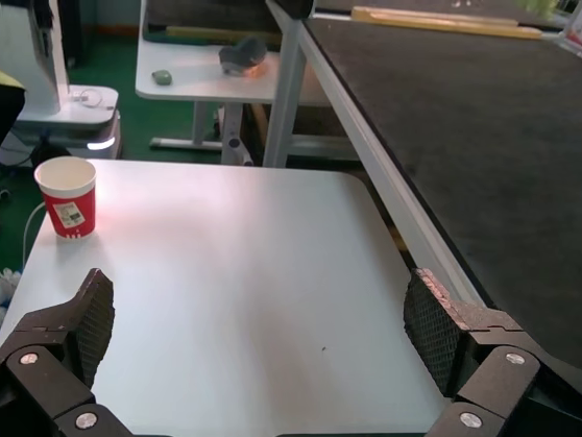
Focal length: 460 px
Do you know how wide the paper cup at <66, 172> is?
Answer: 70 mm
